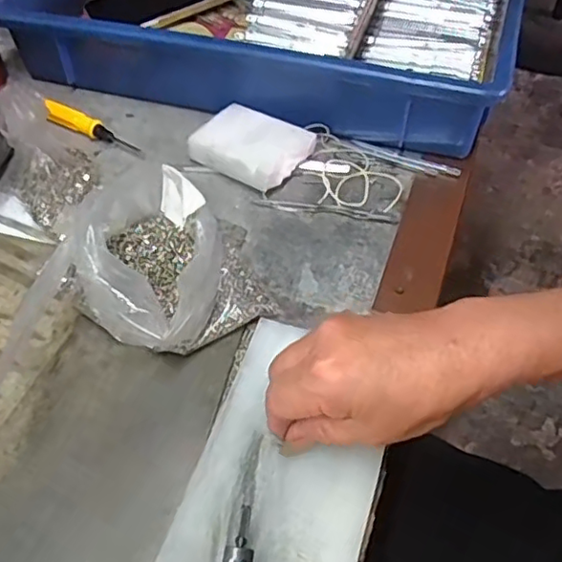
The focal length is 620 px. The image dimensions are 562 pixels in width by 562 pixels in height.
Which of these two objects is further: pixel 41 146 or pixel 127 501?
pixel 41 146

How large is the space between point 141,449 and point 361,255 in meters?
0.194

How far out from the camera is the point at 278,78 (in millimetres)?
482

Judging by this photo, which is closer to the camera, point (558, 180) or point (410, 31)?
point (410, 31)

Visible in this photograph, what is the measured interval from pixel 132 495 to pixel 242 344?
0.356 feet

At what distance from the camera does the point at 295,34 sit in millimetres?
529

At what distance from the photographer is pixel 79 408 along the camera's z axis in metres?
0.365

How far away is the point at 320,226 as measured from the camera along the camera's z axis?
45.5 cm

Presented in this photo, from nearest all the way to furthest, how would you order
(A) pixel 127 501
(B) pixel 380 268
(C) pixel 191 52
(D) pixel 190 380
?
1. (A) pixel 127 501
2. (D) pixel 190 380
3. (B) pixel 380 268
4. (C) pixel 191 52

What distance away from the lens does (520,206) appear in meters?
1.321

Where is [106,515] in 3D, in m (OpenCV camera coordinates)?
(-0.091, 0.122, 0.329)

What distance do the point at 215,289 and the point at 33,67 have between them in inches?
12.07

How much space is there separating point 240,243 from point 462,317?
187 mm

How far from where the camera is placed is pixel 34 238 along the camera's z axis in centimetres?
44.4

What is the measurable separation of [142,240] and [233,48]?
164mm

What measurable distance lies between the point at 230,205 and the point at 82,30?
183 mm

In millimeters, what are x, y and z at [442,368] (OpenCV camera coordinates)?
(74, 40, 289)

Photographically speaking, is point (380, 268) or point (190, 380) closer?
point (190, 380)

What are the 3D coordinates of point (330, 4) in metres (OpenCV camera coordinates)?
(0.043, -0.242, 0.539)

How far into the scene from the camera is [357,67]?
44.4 centimetres

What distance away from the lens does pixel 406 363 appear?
0.290m

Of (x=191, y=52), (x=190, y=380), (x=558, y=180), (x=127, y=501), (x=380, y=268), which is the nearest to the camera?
(x=127, y=501)

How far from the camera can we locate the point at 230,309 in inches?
15.46
